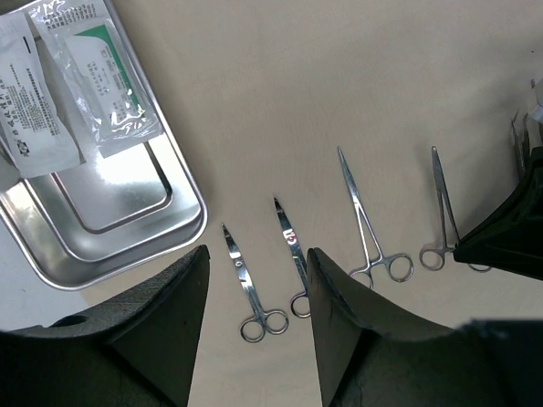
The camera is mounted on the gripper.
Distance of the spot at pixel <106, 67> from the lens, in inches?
Approx. 11.9 in
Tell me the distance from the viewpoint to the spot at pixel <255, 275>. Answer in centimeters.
Approx. 36.2 cm
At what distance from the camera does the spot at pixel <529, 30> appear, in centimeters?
Approx. 32.9 cm
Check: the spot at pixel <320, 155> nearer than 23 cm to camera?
No
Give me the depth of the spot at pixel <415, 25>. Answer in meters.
Approx. 0.320 m
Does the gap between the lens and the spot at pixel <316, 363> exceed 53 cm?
No
